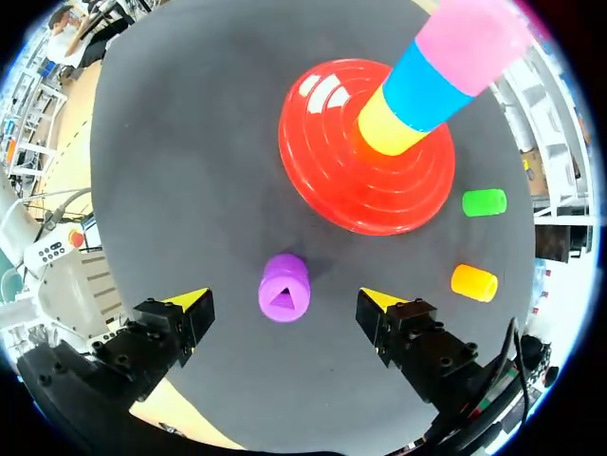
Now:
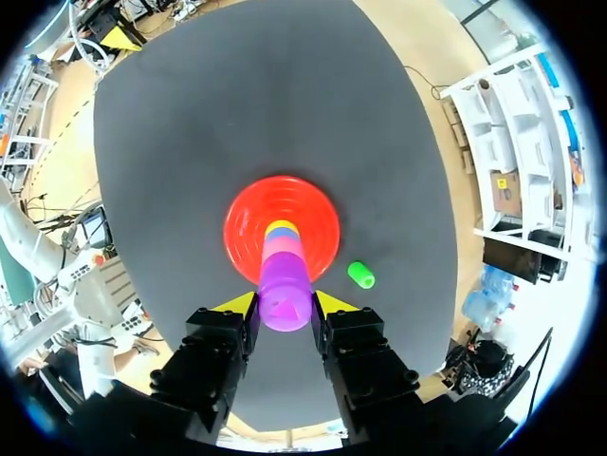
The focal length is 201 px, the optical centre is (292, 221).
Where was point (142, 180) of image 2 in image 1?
[147, 93]
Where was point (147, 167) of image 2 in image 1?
[157, 78]
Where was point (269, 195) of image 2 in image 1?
[351, 69]
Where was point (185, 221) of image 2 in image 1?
[202, 126]
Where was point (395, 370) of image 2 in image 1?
on the gripper
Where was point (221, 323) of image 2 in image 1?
on the gripper
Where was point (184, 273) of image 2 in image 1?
[188, 221]
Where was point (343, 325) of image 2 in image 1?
on the gripper
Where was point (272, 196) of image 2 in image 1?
[355, 70]
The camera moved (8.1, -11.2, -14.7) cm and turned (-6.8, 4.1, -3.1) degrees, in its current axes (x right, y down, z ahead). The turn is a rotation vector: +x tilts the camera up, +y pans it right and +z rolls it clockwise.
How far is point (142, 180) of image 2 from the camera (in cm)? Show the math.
Match in image 1: (147, 93)
Lens distortion: too large to triangulate
Depth by eye ≈ 27.3 cm
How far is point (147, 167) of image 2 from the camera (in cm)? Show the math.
Match in image 1: (157, 78)
Lens distortion: too large to triangulate
Depth by eye ≈ 27.0 cm
